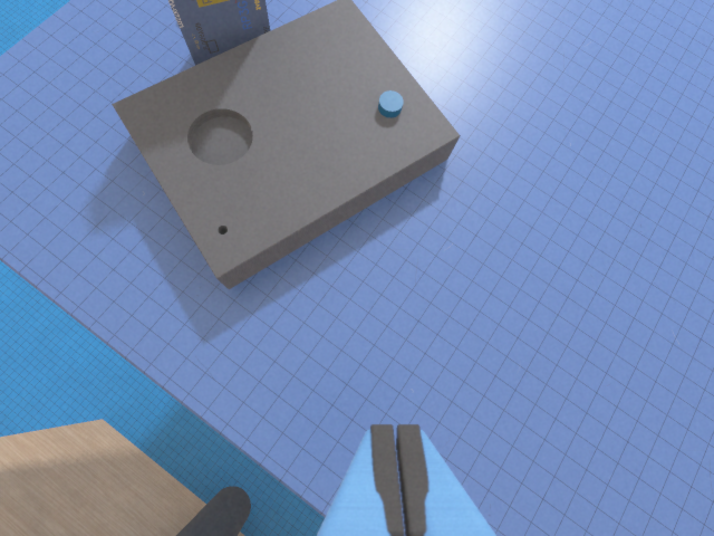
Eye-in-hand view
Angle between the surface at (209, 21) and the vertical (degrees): 0 deg
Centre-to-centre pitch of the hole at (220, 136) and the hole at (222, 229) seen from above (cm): 7.0 centimeters
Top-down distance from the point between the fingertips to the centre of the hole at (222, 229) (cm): 14.2 centimeters
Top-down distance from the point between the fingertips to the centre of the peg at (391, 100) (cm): 21.1 centimeters
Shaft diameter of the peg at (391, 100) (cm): 1.8 centimeters
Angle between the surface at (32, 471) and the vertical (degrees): 0 deg
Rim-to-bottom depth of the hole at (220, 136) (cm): 0.9 centimeters
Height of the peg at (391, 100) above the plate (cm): 0.8 centimeters
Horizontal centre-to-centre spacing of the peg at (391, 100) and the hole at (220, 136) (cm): 12.5 centimeters
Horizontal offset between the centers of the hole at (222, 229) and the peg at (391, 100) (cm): 15.1 centimeters
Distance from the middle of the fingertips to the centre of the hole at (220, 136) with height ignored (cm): 20.5 centimeters
